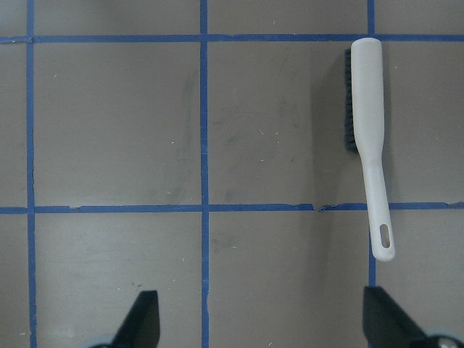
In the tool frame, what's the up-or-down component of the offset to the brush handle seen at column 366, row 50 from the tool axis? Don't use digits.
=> up by one hundred eighty-five millimetres
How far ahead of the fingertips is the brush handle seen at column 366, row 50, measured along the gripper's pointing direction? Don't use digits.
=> two hundred seventy-eight millimetres
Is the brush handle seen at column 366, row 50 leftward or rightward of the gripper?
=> right
